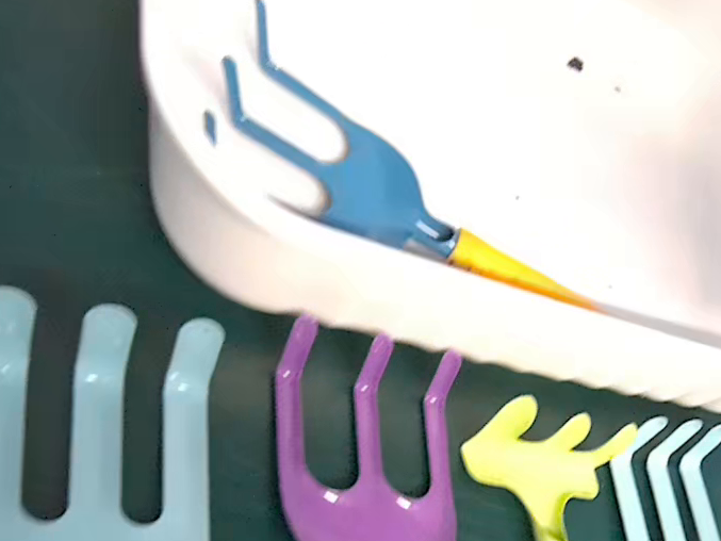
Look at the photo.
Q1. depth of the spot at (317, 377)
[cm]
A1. Approximately 27.2cm

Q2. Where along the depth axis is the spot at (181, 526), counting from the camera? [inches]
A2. Approximately 8.9in

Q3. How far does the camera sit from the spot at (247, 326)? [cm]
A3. Approximately 27.1cm

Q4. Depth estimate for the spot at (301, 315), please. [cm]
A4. Approximately 25.9cm

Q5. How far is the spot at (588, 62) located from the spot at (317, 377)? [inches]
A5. Approximately 10.3in

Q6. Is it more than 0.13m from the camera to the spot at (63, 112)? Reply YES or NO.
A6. YES

